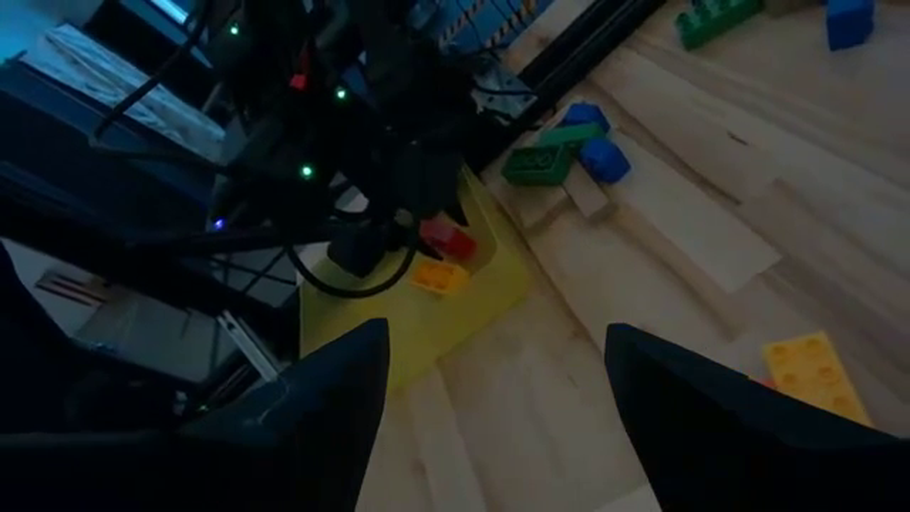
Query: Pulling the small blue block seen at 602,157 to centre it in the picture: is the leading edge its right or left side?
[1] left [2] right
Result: 1
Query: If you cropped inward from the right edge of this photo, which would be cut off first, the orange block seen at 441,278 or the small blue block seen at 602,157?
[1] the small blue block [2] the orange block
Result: 1
